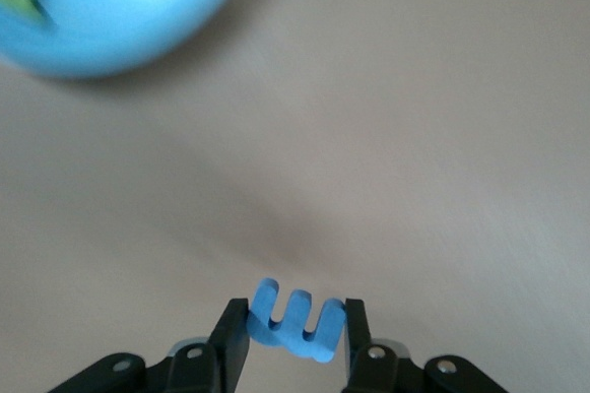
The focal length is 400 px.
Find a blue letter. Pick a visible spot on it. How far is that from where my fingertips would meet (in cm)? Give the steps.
Where the fingertips would meet: pixel (295, 335), depth ≈ 16.4 cm
Blue letter: pixel (296, 320), depth ≈ 14.6 cm
Ahead = object depth - fingertip depth = 14.6 - 16.4 = -1.8 cm
Right of the fingertips ≈ 0.1 cm
Down from the fingertips ≈ -1.3 cm
Total distance = √(ahead² + right² + down²) = √((-1.8)² + 0.1² + (-1.3)²) = 2.2 cm
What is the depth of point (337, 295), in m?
0.217
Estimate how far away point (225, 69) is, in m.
0.207
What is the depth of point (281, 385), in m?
0.224
